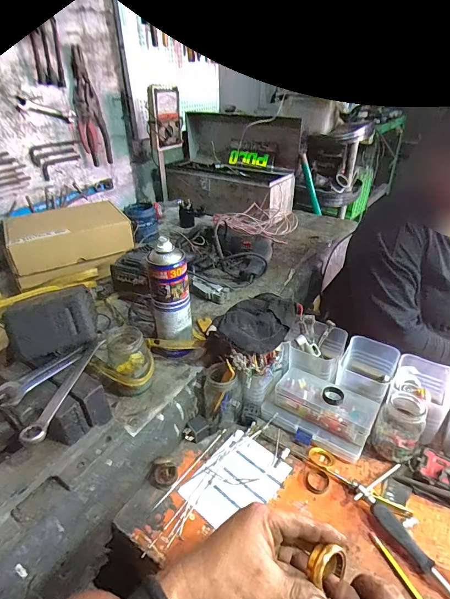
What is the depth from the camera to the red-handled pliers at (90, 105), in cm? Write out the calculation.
Edges: (75, 45), (110, 165)
Physical span across the view ~ 35.3 cm
Apparent span = sqrt((110 - 75)**2 + (165 - 45)**2) = 125 px
Focal length ~ 350 px
Depth = focal length * physical span / apparent span = 350 * 35.3 / 125 = 98.8 cm
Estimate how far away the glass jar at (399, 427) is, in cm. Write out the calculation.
Edges: (411, 394), (387, 461)
Physical span across the view ~ 11.1 cm
Apparent span = sqrt((411 - 387)**2 + (461 - 394)**2) = 71 px
Depth = focal length * physical span / apparent span = 350 * 11.1 / 71 = 54.7 cm
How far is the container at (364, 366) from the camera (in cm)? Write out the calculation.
Edges: (379, 342), (358, 394)
Physical span across the view ~ 10.2 cm
Apparent span = sqrt((379 - 358)**2 + (394 - 342)**2) = 56 px
Depth = focal length * physical span / apparent span = 350 * 10.2 / 56 = 63.7 cm
